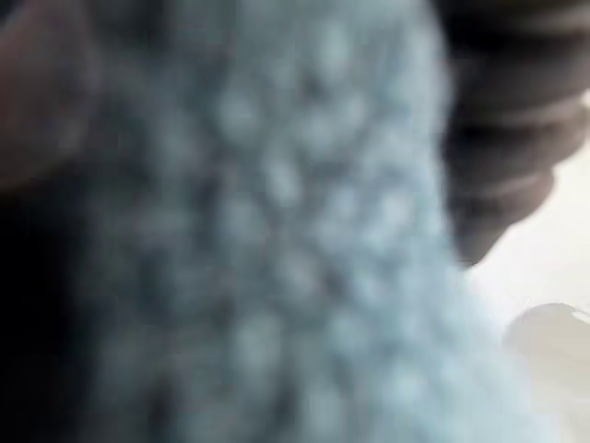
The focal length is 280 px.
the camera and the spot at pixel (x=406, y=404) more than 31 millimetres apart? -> Yes.
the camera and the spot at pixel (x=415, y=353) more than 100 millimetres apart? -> No.
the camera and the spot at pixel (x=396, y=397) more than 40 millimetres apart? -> Yes.
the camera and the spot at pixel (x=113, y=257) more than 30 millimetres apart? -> Yes.
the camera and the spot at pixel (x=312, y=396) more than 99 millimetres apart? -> No.
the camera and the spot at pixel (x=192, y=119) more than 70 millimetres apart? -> No.
